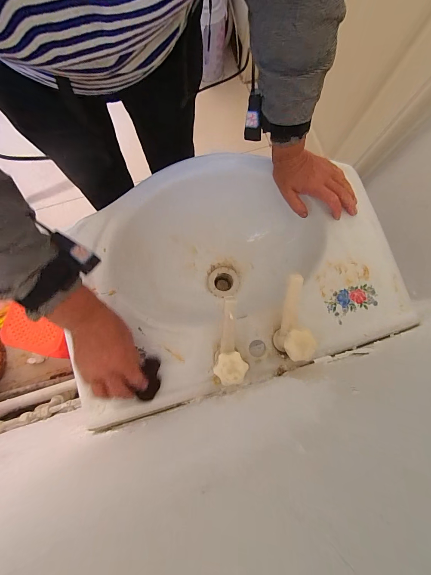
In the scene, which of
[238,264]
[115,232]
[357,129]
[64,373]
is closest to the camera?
[115,232]

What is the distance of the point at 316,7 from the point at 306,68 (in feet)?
0.179

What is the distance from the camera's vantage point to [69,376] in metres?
1.074

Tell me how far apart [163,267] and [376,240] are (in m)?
0.408

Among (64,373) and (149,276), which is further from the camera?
(64,373)

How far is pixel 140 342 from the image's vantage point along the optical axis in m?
0.456

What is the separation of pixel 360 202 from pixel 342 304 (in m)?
0.198

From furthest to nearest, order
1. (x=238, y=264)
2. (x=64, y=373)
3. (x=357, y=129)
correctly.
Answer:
(x=64, y=373) > (x=357, y=129) > (x=238, y=264)

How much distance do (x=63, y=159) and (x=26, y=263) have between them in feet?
1.002

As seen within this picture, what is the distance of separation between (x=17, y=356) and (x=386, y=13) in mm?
1596

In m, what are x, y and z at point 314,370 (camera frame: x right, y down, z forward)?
(0.153, 0.129, 0.422)

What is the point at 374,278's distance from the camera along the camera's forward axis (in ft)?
1.601

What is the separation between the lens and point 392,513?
0.426 metres

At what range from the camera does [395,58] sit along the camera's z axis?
66.4cm

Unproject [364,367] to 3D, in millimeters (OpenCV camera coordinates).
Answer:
(319, 171, 582)

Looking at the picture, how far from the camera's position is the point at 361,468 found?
19.11 inches

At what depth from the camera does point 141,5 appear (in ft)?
0.769

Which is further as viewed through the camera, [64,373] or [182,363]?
[64,373]

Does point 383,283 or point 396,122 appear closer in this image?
point 383,283

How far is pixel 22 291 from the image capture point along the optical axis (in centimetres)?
30.3

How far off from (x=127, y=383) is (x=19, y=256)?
21.6cm

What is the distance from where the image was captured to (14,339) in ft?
2.930

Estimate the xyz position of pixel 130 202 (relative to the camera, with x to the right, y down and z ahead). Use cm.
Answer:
(-16.3, -16.3, 51.9)
